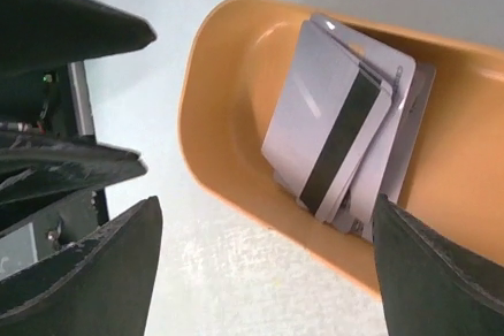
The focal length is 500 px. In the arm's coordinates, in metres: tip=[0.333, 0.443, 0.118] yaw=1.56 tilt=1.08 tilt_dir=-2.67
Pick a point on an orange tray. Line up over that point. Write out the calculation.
Orange tray: pixel (498, 165)
Going straight down, the gripper lands at: (410, 191)
Gap right in the image ≈ 0.038 m
Gap up in the image ≈ 0.012 m
Image right, in the arm's axes = (cos(yaw), sin(yaw)) = (cos(1.56), sin(1.56)) = (0.011, 1.000)
Image up, in the arm's axes = (-sin(yaw), cos(yaw)) = (-1.000, 0.011)
Move = gap right * image right + gap up * image up = 0.038 * (0.011, 1.000) + 0.012 * (-1.000, 0.011) = (-0.012, 0.038) m
New position = tip + move = (0.333, 0.443) + (-0.012, 0.038) = (0.321, 0.481) m
Length of the move = sqrt((-0.012)^2 + 0.038^2) = 0.040 m
Lined up before moving (within 0.02 m)? 0.040 >= 0.02, so no
